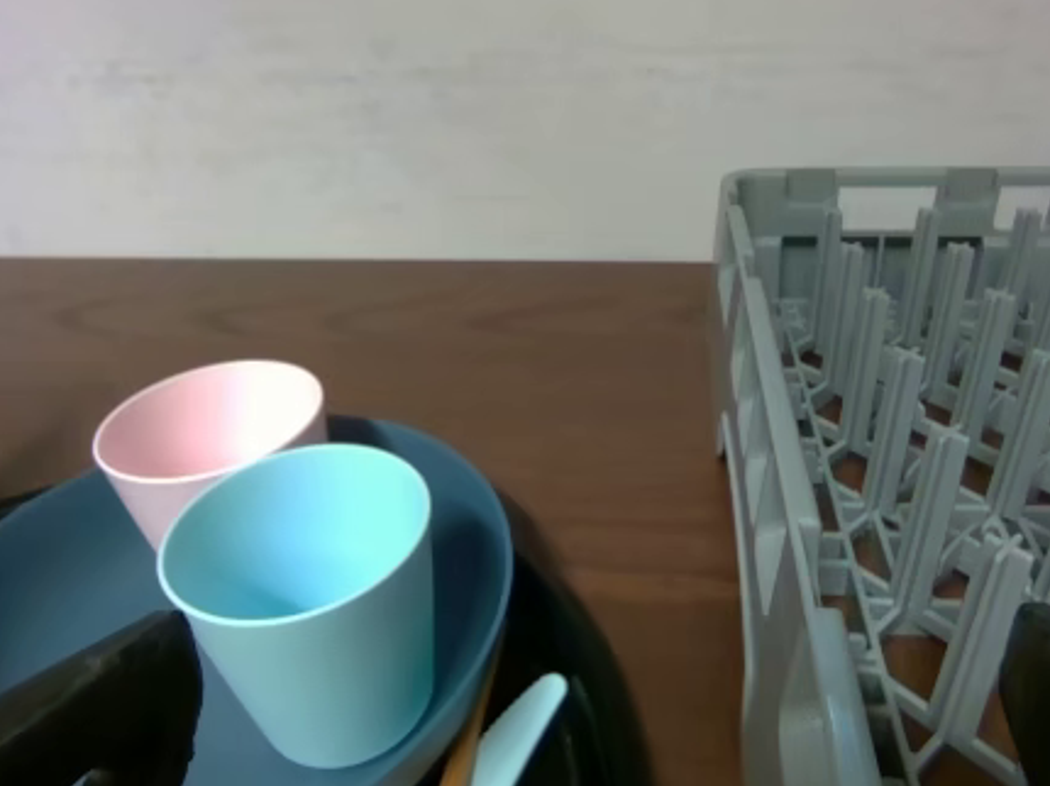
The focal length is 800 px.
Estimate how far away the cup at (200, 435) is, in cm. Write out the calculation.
True size ≈ 7.6 cm
Edges: (115, 491), (303, 369)
Size in pixels = √((303 - 115)² + (491 - 369)²) = 224 px
Depth = focal length × true size / size in pixels = 800 × 7.6 / 224 = 27.1 cm
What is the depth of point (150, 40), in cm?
56.3
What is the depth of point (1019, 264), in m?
0.45
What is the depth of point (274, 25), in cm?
54.9
